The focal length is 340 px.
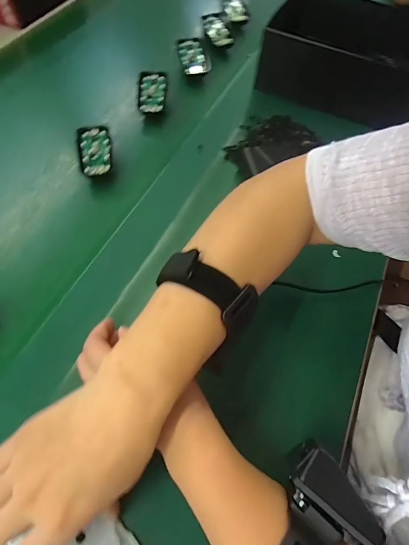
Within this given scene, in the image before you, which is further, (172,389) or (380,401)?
(380,401)

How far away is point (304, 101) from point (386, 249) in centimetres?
38.5

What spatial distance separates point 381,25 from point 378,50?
35mm

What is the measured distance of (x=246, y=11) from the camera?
24.36 inches

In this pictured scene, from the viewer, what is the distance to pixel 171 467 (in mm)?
234

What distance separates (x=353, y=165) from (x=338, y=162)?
0.012 metres

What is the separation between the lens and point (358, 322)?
35.2 centimetres

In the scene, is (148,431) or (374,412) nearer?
(148,431)

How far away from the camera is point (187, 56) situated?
0.537 meters

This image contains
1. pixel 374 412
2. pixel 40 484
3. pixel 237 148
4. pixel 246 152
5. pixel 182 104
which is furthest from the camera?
pixel 182 104

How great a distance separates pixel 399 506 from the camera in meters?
0.214

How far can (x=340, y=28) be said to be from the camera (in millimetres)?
536

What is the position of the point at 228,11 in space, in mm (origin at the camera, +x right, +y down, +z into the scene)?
(45, -488, 627)

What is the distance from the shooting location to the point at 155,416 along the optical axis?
7.94 inches

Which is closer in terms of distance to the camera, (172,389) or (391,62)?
(172,389)

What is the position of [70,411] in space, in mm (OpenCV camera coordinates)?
(-81, 84, 203)

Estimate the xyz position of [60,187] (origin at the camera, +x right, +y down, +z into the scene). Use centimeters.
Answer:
(-18.0, -10.7, 42.0)

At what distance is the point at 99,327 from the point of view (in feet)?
0.953

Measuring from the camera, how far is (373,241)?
239mm

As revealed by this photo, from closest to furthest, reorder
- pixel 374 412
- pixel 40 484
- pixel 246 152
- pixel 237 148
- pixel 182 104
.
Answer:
pixel 40 484 < pixel 374 412 < pixel 246 152 < pixel 237 148 < pixel 182 104

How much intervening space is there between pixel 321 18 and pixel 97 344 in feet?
1.937

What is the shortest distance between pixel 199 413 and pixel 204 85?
0.511 meters

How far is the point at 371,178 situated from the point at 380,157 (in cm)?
1.5
